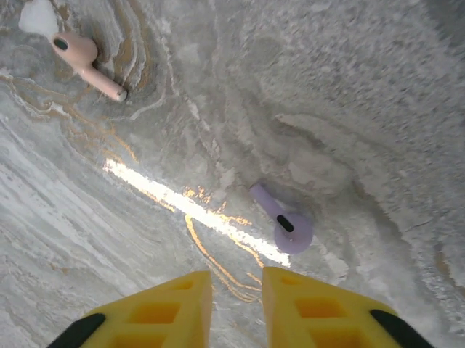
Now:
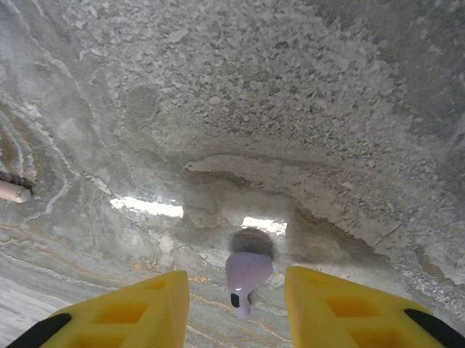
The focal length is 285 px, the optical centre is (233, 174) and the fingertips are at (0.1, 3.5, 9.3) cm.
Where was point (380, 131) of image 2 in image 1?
[446, 136]
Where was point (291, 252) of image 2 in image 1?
[333, 218]
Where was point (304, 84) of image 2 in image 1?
[402, 79]
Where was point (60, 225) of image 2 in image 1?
[138, 133]
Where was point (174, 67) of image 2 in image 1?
[304, 31]
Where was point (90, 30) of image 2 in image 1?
out of view
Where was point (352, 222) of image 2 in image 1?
[394, 206]
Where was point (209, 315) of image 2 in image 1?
[234, 256]
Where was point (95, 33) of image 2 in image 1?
out of view
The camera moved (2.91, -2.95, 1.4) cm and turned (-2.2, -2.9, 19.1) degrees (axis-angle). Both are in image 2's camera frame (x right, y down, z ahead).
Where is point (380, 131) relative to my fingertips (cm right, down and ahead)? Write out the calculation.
Match in image 1: (446, 136)
Lens distortion: small
With the camera's turn undone = (446, 136) rotated by (2.2, 2.9, -19.1) degrees = (444, 50)
Disparity in y = 50 - 131 = -81 px
Pixels from centre = 50 - 174 = -124 px
Depth = (focal length * move down - pixels from centre * move ahead) / disparity = (285 * (-2.95) - (-124) * 1.4) / (-81) = (-840.75 - (-173.6)) / (-81) = -667.15 / (-81) = 8.2 cm
Right of the camera = (x - centre x) * depth / focal length = (380 - 233) * 8.2 / 285 = 4.2 cm
Down from the camera = (y - centre y) * depth / focal length = (131 - 174) * 8.2 / 285 = -1.2 cm
From the fingertips = (right, down, depth) - fingertips = (4.2, -1.2, 8.2) - (0.1, 3.5, 9.3) = (4.1, -4.7, -1.1) cm
Would closing now pinch that exact spot? no
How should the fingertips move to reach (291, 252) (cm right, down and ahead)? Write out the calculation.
Match in image 1: (333, 218)
Lens distortion: small
With the camera's turn undone = (333, 218) rotated by (2.2, 2.9, -19.1) degrees = (356, 170)
Disparity in y = 170 - 252 = -82 px
Pixels from centre = 170 - 174 = -4 px
Depth = (focal length * move down - pixels from centre * move ahead) / disparity = (285 * (-2.95) - (-4) * 1.4) / (-82) = (-840.75 - (-5.6)) / (-82) = -835.15 / (-82) = 10.2 cm
Right of the camera = (x - centre x) * depth / focal length = (291 - 233) * 10.2 / 285 = 2.1 cm
Down from the camera = (y - centre y) * depth / focal length = (252 - 174) * 10.2 / 285 = 2.8 cm
From the fingertips = (right, down, depth) - fingertips = (2.1, 2.8, 10.2) - (0.1, 3.5, 9.3) = (2.0, -0.7, 0.9) cm
Would closing now pinch that exact spot? maybe
